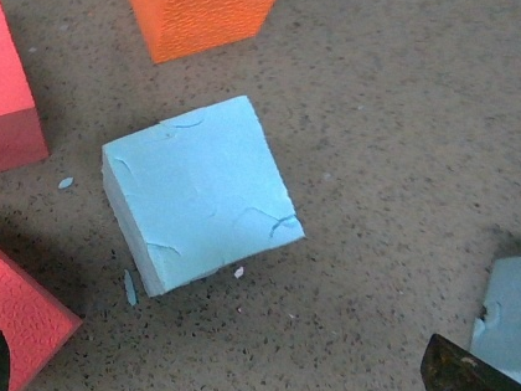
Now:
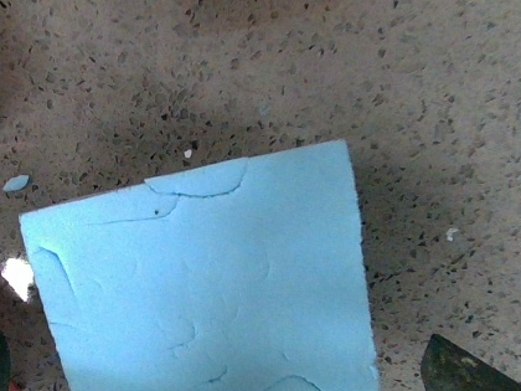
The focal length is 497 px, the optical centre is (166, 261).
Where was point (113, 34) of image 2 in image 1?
[111, 95]
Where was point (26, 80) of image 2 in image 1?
[64, 125]
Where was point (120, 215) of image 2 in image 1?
[150, 139]
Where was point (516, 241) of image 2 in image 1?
[364, 176]
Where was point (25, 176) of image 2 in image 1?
[70, 178]
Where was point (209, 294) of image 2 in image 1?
[199, 172]
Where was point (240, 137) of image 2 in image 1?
hidden
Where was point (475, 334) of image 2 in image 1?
[360, 235]
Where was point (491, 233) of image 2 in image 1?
[348, 174]
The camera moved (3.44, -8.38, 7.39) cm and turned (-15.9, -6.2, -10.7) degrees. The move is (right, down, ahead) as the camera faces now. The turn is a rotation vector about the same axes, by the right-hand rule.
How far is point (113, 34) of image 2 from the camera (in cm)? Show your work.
In image 1: (111, 95)
Lens distortion: small
Corrected for the turn = (111, 95) rotated by (15.9, 6.2, 10.7) degrees = (211, -81)
Parallax in y = -81 - 34 = -115 px
Pixels from centre = -81 - 261 = -342 px
Depth = (focal length × move down - pixels from centre × move ahead) / parallax = (497 × (-8.38) - (-342) × 7.39) / (-115) = (-4164.86 - (-2527.38)) / (-115) = -1637.48 / (-115) = 14.2 cm
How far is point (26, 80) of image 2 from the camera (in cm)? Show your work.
In image 1: (64, 125)
Lens distortion: small
Corrected for the turn = (64, 125) rotated by (15.9, 6.2, 10.7) degrees = (153, -50)
Parallax in y = -50 - 80 = -130 px
Pixels from centre = -50 - 261 = -311 px
Depth = (focal length × move down - pixels from centre × move ahead) / parallax = (497 × (-8.38) - (-311) × 7.39) / (-130) = (-4164.86 - (-2298.29)) / (-130) = -1866.57 / (-130) = 14.4 cm
